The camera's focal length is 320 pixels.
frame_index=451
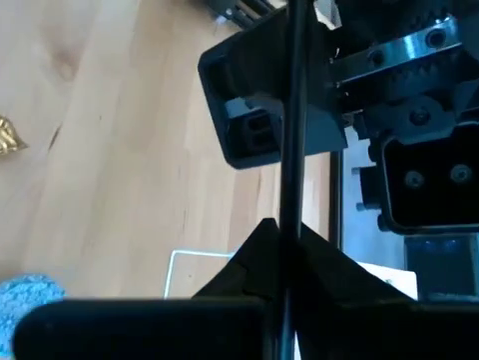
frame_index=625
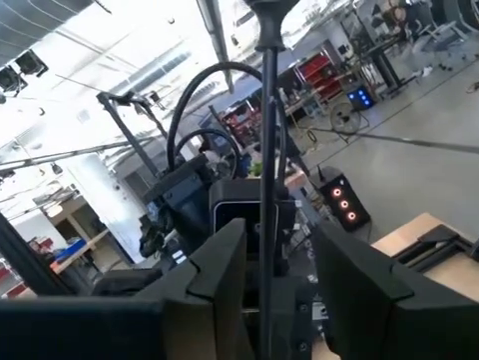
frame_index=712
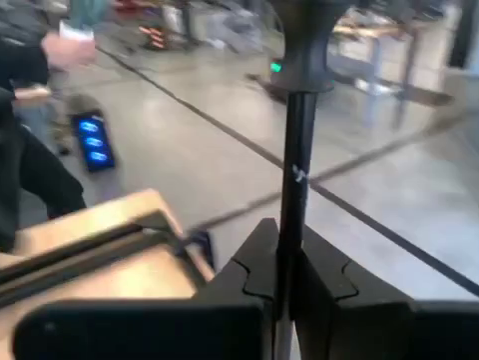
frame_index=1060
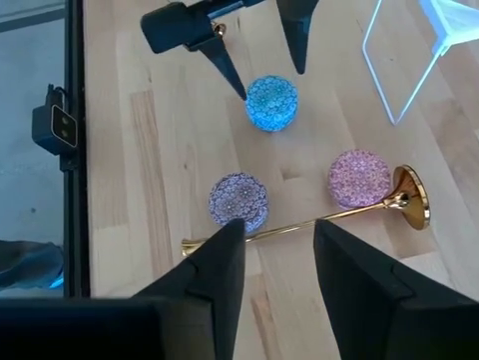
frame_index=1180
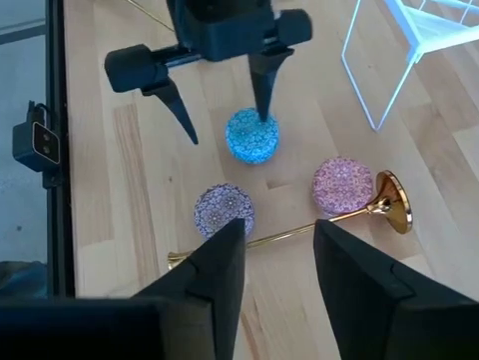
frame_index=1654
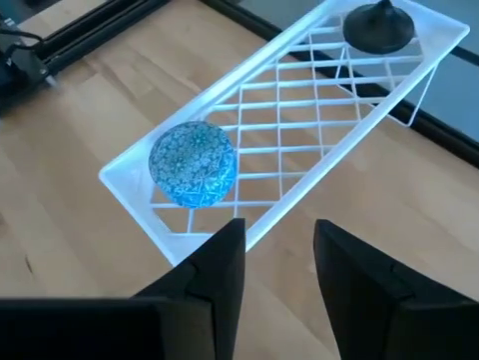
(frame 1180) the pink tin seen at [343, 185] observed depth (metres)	0.334
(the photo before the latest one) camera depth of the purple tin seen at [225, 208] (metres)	0.340
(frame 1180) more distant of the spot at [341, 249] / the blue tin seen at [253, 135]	blue tin seen at [253, 135]
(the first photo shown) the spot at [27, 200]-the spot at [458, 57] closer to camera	spot at [458, 57]
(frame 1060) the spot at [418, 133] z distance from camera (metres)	0.380
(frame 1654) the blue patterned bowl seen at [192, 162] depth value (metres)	0.230
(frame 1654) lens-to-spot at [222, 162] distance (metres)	0.229
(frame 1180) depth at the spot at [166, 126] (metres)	0.430
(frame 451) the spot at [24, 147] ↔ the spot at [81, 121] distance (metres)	0.061
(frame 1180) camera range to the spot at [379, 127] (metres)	0.390
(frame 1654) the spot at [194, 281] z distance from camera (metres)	0.065
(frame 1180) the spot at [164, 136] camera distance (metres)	0.425
